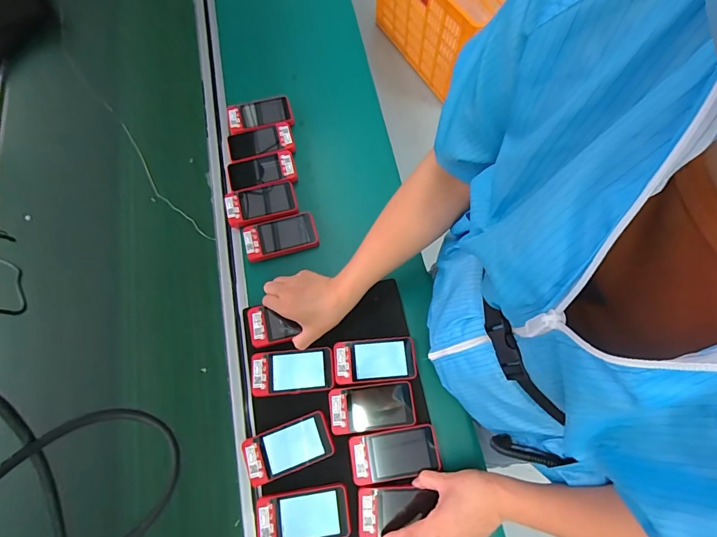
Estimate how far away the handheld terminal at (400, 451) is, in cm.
53.3
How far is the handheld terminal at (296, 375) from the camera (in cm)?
56.6
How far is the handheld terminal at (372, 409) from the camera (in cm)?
55.3
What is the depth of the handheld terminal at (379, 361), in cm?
57.4
